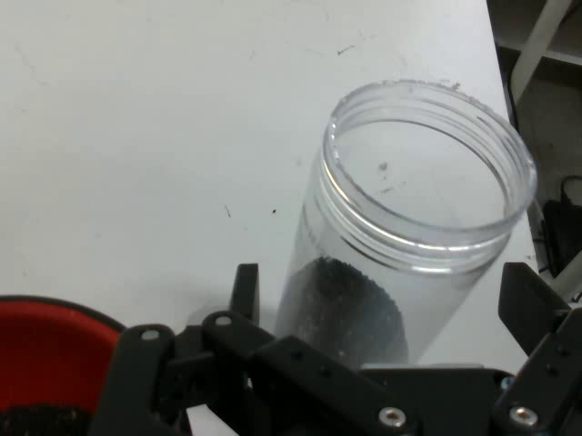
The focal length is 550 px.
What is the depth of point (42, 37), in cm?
44.3
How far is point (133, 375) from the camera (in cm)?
11.5
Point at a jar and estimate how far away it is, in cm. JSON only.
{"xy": [413, 261], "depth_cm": 15.1}
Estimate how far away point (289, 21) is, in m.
0.504
